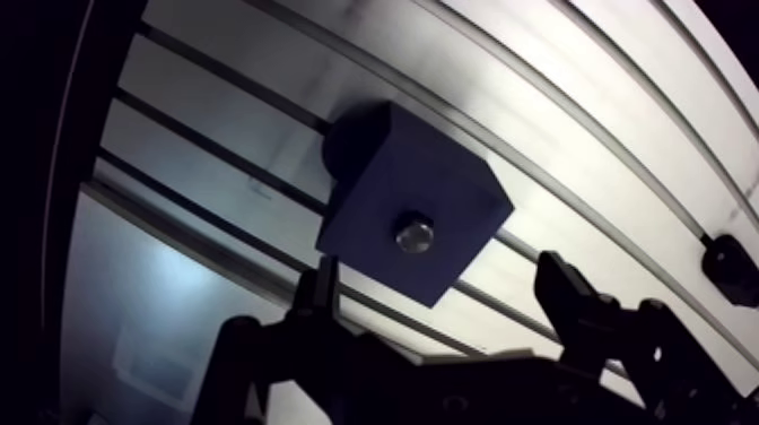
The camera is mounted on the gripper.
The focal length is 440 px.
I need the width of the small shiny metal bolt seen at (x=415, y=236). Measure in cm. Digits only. 1.8
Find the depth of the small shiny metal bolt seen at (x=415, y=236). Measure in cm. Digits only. 20.9
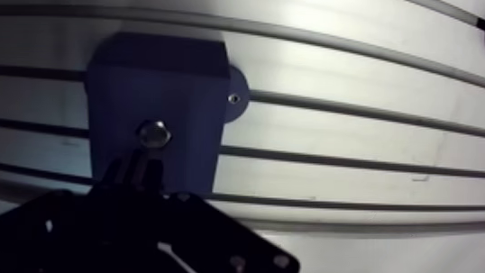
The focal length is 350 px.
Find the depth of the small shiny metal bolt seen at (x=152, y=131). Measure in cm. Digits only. 18.5
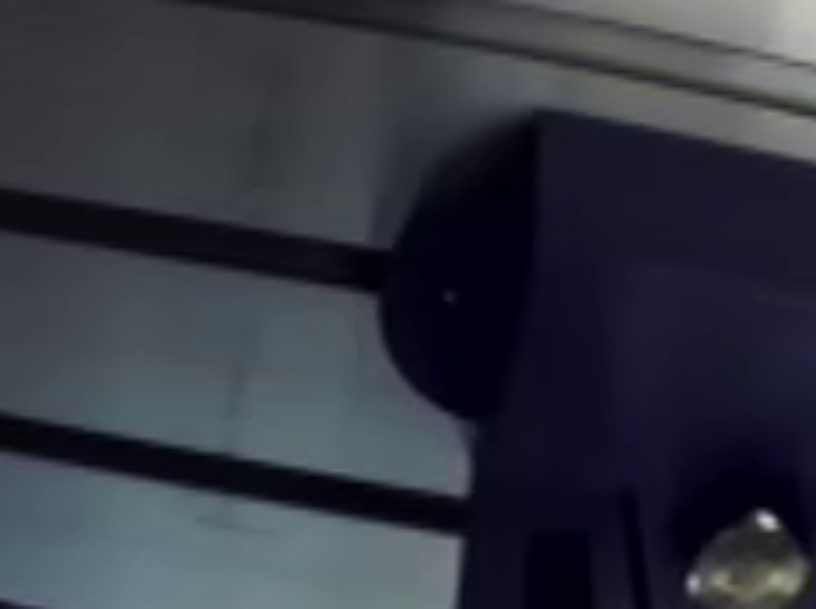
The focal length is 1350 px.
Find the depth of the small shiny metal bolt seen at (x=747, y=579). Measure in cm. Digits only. 18.2
